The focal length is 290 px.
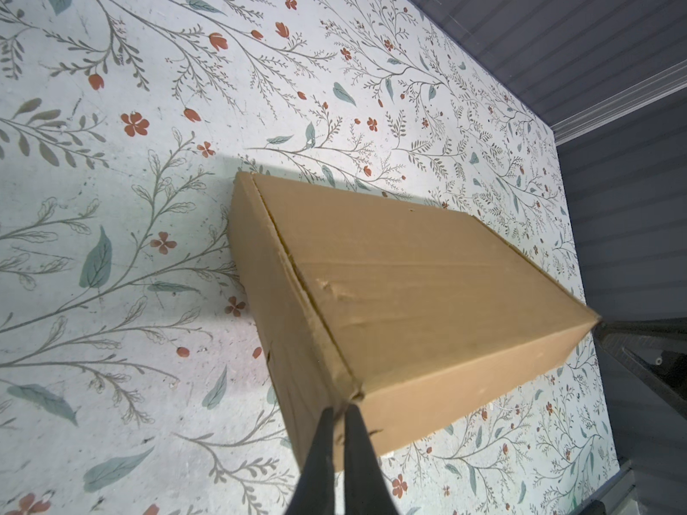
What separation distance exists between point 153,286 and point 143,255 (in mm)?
20

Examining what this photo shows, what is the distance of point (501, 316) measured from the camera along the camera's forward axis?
184mm

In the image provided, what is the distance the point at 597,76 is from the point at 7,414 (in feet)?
3.205

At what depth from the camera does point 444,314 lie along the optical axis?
159 millimetres

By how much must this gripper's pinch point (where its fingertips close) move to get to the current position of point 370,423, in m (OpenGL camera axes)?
(0.013, -0.010, -0.020)

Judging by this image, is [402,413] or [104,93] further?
[104,93]

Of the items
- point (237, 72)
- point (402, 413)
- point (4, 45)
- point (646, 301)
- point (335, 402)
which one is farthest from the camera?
point (646, 301)

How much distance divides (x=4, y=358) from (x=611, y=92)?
1.036 metres

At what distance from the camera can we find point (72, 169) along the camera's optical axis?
0.173m

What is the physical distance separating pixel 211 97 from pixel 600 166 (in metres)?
0.880

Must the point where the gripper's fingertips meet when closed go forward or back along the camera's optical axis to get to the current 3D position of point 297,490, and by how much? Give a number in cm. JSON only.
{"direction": "back", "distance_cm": 3.1}

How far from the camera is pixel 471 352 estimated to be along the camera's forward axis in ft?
0.471

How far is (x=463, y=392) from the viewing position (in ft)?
0.520

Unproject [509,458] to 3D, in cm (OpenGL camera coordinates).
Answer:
(21.3, -24.0, -37.2)

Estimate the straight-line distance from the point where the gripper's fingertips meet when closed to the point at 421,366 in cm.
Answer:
4.4

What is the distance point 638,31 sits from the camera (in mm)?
538

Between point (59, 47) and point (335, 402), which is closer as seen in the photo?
point (335, 402)

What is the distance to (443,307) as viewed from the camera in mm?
164

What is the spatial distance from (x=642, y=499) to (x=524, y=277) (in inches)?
27.23

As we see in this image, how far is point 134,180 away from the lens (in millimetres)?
190

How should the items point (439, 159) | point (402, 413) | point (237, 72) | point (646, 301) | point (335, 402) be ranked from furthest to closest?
point (646, 301)
point (439, 159)
point (237, 72)
point (402, 413)
point (335, 402)

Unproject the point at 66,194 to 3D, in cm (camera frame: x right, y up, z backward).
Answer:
(-16.4, 3.5, -16.9)

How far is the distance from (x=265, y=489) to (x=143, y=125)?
252 mm

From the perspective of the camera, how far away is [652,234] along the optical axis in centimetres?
62.3

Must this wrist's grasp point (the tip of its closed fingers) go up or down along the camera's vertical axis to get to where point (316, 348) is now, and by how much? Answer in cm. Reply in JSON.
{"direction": "up", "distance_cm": 1.8}

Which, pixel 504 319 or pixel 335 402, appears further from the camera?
pixel 504 319

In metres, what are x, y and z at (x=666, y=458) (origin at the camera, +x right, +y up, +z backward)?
(0.624, -0.364, -0.567)
